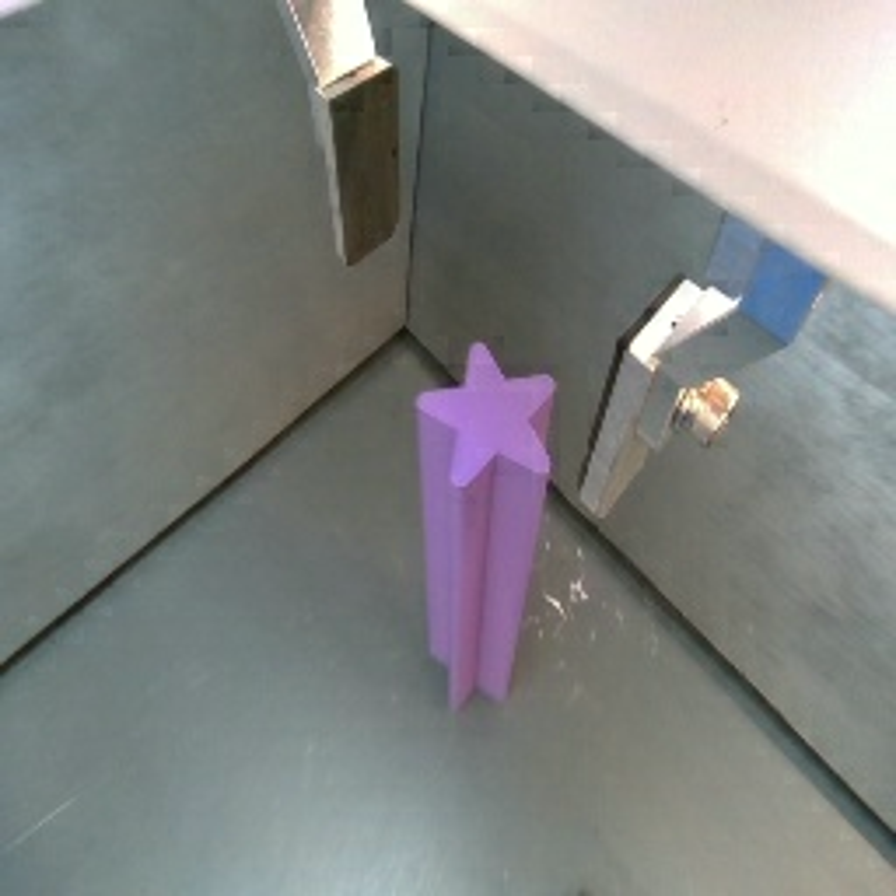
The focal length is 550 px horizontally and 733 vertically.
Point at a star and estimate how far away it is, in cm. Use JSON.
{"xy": [491, 414], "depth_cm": 16.6}
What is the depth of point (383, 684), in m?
0.281
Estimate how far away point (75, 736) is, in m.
0.270
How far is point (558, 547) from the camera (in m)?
0.316
